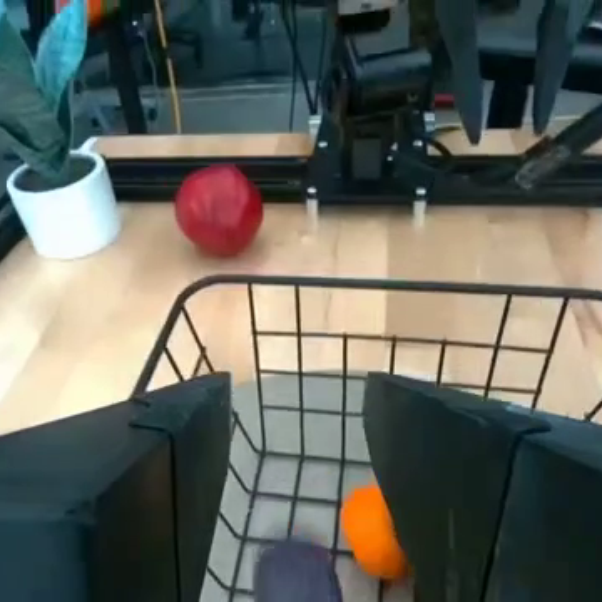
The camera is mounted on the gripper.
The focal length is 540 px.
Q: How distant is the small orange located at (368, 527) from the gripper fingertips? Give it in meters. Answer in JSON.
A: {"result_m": 0.17}
